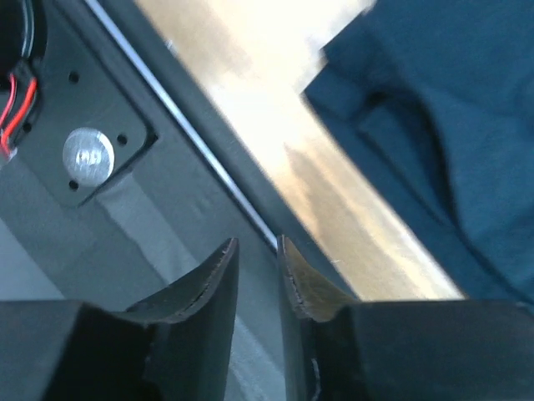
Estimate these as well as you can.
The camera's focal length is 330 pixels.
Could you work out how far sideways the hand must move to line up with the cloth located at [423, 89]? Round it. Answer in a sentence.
The TCP must translate sideways to align with the cloth located at [423, 89], by 0.07 m to the right.
